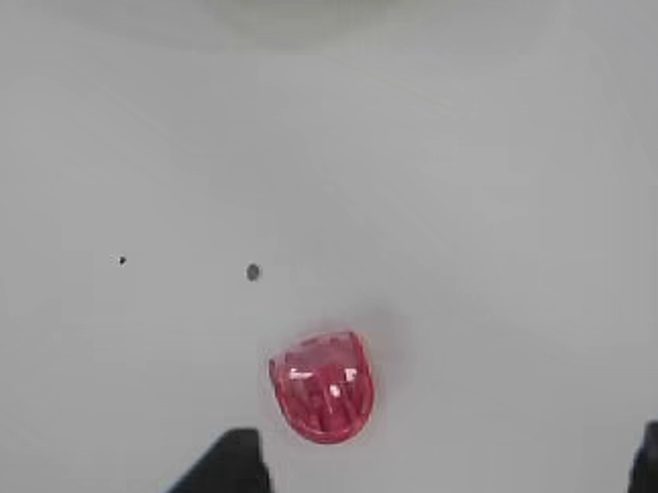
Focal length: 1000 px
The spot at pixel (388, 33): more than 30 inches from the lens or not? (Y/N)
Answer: N
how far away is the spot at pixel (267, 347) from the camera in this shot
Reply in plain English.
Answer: Looks like 16 inches.
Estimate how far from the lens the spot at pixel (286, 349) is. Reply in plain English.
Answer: Estimated at 16 inches.
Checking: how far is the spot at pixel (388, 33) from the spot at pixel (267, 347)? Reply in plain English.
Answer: Roughly 5 inches.
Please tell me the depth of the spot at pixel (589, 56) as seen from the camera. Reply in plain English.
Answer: 16 inches from the camera.
